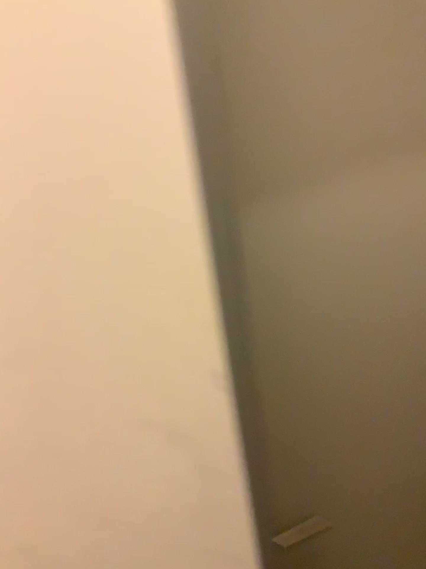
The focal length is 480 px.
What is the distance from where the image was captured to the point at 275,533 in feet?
2.90

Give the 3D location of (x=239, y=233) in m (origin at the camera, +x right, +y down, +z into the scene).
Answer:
(0.04, -0.07, 0.77)

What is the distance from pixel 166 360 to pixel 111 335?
2.8 inches

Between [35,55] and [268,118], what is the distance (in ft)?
1.18

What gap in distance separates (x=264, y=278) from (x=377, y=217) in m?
0.21

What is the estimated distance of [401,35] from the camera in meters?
0.70

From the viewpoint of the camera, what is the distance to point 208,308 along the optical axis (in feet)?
1.74

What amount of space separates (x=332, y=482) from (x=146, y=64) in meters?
0.82

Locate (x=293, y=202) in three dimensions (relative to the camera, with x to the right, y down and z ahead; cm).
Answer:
(12, -12, 73)

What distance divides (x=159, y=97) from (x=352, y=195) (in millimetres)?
421

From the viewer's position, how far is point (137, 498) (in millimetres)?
575

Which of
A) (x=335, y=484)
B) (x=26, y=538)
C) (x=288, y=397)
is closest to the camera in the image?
(x=26, y=538)

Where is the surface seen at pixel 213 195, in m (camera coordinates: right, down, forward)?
(0.00, -0.11, 0.66)

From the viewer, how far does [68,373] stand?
50 centimetres

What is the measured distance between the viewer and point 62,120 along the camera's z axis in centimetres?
42

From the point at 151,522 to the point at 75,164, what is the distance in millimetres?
430

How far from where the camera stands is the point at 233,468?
59 centimetres

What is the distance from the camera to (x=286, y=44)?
646 mm

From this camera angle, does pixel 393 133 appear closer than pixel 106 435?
No

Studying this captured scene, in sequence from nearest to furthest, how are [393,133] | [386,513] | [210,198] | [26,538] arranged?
[26,538] → [210,198] → [393,133] → [386,513]

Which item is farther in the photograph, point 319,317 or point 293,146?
point 319,317

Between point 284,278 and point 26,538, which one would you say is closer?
point 26,538

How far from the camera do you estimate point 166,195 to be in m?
0.47
